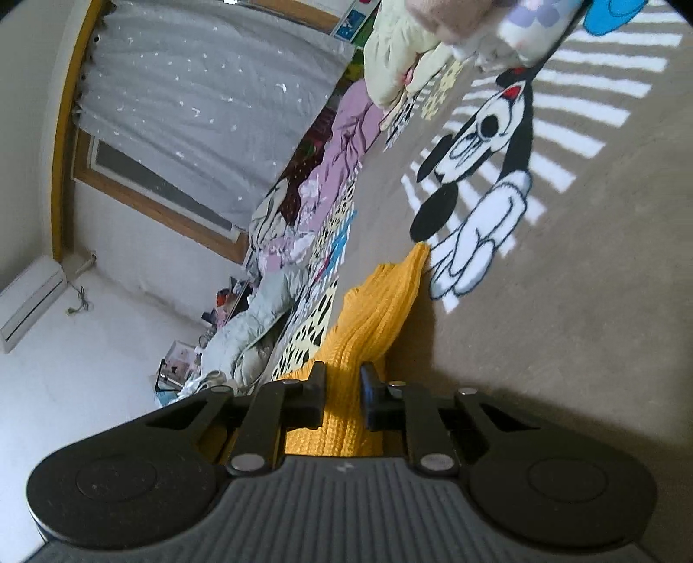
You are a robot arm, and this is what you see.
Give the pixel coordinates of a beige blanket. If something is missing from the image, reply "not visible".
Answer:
column 563, row 325
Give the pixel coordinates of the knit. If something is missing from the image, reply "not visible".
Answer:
column 381, row 312
